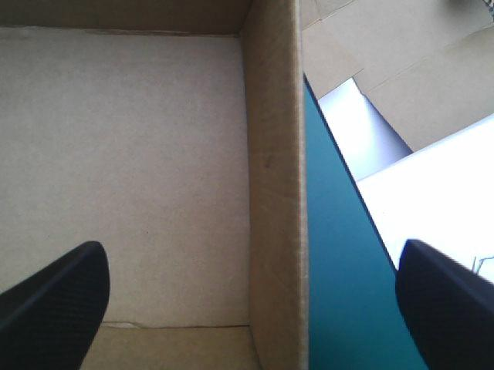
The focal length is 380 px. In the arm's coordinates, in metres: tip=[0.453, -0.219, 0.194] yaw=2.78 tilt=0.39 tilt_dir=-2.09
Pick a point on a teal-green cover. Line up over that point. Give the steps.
Teal-green cover: at (357, 329)
Going straight down, the gripper lands at: (235, 223)
Error right in the picture ≈ 0.080 m
Error up in the picture ≈ -0.067 m
Picture right, in the arm's axes = (cos(yaw), sin(yaw)) = (cos(2.78), sin(2.78)) = (-0.935, 0.354)
Picture up, in the arm's axes = (-sin(yaw), cos(yaw)) = (-0.354, -0.935)
Move = error right · picture right + error up · picture up = 0.080 · (-0.935, 0.354) + (-0.067) · (-0.354, -0.935) = (-0.051, 0.091) m
Target = tip + move = (0.453, -0.219) + (-0.051, 0.091) = (0.402, -0.128) m
Distance to move = √((-0.051)² + 0.091²) = 0.104 m
Lined up already (within 0.02 m)? 0.104 ≥ 0.02, so no
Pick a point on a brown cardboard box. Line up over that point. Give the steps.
Brown cardboard box: at (151, 119)
Going straight down, the gripper lands at: (235, 223)
Error right in the picture ≈ -0.053 m
Error up in the picture ≈ 0.063 m
Picture right, in the arm's axes = (cos(yaw), sin(yaw)) = (cos(2.78), sin(2.78)) = (-0.935, 0.354)
Picture up, in the arm's axes = (-sin(yaw), cos(yaw)) = (-0.354, -0.935)
Move = error right · picture right + error up · picture up = -0.053 · (-0.935, 0.354) + 0.063 · (-0.354, -0.935) = (0.027, -0.078) m
Target = tip + move = (0.453, -0.219) + (0.027, -0.078) = (0.480, -0.297) m
Distance to move = √(0.027² + (-0.078)²) = 0.083 m
Lined up already (within 0.02 m)? 0.083 ≥ 0.02, so no
